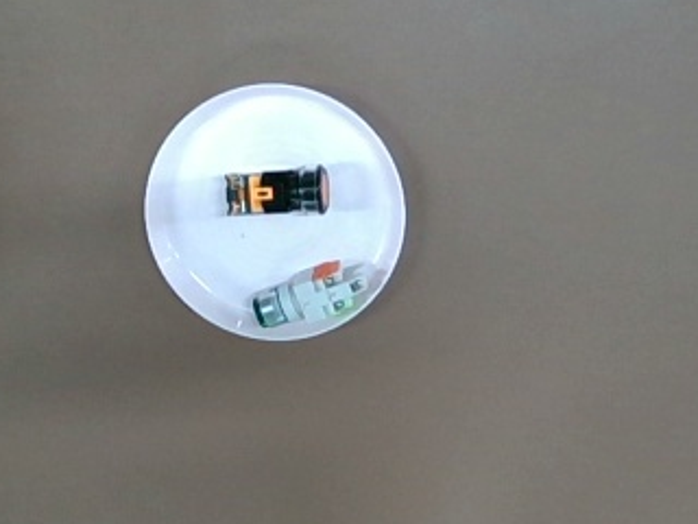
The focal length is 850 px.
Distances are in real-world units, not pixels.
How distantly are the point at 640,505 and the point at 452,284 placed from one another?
0.238m

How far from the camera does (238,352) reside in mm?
644

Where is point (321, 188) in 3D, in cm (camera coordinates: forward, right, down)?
(58.4, -1.9, -5.0)

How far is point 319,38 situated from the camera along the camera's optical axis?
0.587m

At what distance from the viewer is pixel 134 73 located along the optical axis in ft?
1.959

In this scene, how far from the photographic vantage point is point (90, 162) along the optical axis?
61.4 centimetres

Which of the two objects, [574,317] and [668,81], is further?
[574,317]

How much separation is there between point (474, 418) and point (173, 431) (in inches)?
9.25

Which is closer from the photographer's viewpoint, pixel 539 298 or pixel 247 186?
pixel 247 186

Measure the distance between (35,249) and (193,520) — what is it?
0.248 m

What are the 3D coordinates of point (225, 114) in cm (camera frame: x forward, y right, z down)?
(59.2, -8.6, -10.2)

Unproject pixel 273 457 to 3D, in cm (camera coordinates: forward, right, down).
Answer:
(66.4, -5.9, 15.4)

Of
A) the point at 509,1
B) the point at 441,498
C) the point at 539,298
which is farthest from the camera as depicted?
the point at 441,498

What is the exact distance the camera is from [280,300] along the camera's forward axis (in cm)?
60.4

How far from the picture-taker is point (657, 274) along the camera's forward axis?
0.618 metres

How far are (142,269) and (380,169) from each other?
0.192m

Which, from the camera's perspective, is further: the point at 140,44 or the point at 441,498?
the point at 441,498

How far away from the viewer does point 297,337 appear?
24.38 inches

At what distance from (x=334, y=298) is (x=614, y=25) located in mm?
270

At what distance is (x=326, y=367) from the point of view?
64.5cm

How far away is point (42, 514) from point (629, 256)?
504mm

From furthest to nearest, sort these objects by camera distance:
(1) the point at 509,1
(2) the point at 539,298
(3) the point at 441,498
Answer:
(3) the point at 441,498
(2) the point at 539,298
(1) the point at 509,1

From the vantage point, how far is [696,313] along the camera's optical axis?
62.4 cm
